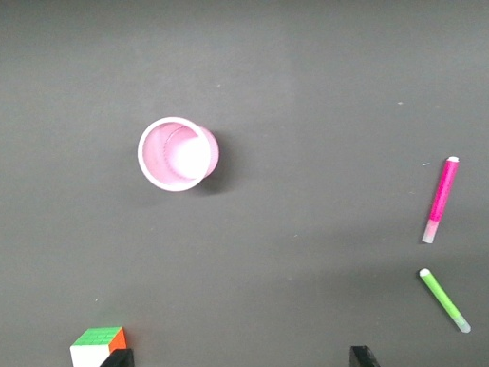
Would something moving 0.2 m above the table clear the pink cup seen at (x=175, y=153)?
yes
